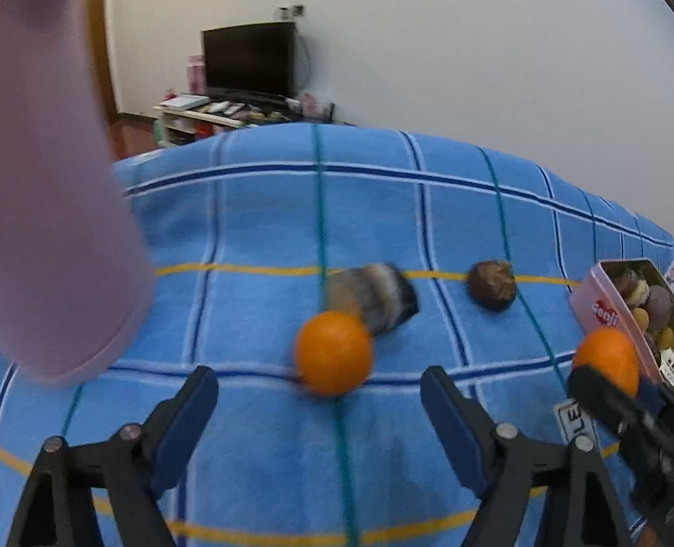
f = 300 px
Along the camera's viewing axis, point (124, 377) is 129mm out.
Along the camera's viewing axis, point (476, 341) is 174mm out.
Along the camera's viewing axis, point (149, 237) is 205mm out.
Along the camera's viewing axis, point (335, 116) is 1452mm out.
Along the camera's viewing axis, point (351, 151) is 222mm out.
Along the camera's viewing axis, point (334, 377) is 126mm out.
